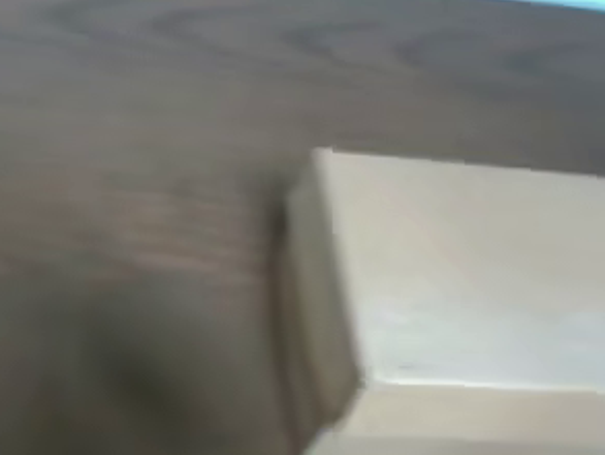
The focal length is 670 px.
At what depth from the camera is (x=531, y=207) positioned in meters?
0.363

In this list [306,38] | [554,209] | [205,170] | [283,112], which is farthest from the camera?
[306,38]

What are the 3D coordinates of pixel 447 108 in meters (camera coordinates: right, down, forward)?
(0.113, -0.095, 0.572)

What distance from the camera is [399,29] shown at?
24.64 inches

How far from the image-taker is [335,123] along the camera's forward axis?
0.527m

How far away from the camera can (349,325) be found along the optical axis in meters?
0.284

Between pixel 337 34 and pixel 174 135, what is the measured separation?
0.651 feet

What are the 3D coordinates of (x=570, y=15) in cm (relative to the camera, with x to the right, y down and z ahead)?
(25.8, -20.6, 71.4)

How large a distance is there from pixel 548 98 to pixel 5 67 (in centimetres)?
44.8

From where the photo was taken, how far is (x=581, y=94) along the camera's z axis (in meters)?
0.633

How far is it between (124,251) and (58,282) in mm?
45

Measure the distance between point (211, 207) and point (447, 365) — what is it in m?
0.213

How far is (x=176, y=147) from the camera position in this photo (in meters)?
0.469

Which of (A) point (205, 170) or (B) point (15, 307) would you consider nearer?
(B) point (15, 307)

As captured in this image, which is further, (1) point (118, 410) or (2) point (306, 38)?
(2) point (306, 38)

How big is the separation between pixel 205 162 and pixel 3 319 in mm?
178

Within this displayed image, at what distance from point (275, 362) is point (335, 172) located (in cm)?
11.7

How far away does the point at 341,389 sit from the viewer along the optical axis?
0.955 ft

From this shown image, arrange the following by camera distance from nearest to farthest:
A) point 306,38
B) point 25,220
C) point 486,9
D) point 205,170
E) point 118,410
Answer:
point 118,410 → point 25,220 → point 205,170 → point 306,38 → point 486,9

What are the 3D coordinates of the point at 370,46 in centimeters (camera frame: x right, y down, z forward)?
(5.5, -15.3, 60.0)

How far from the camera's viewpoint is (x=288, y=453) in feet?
1.157

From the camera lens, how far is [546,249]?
344 mm

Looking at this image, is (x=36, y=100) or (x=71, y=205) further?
(x=36, y=100)
